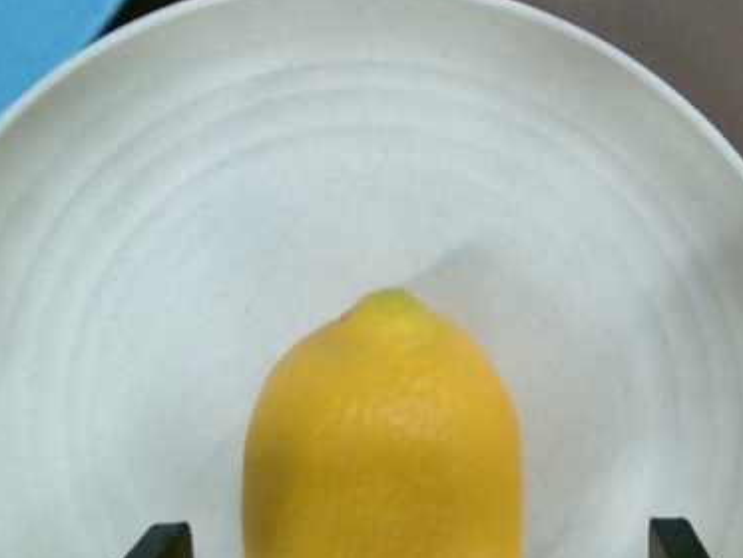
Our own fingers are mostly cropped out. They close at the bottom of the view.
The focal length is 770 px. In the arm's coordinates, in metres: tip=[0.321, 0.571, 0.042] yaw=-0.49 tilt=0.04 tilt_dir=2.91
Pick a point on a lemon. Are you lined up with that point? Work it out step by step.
Lemon: pixel (385, 499)
Where the gripper would land: (422, 532)
Error right in the picture ≈ -0.007 m
Error up in the picture ≈ 0.012 m
Picture right, in the arm's axes = (cos(yaw), sin(yaw)) = (cos(-0.49), sin(-0.49)) = (0.882, -0.471)
Picture up, in the arm's axes = (-sin(yaw), cos(yaw)) = (0.471, 0.882)
Move = error right × picture right + error up × picture up = -0.007 × (0.882, -0.471) + 0.012 × (0.471, 0.882) = (-0.001, 0.014) m
Target = tip + move = (0.321, 0.571) + (-0.001, 0.014) = (0.320, 0.585) m
Distance to move = √((-0.001)² + 0.014²) = 0.014 m
Lined up (within 0.02 m)? 0.014 < 0.02, so yes
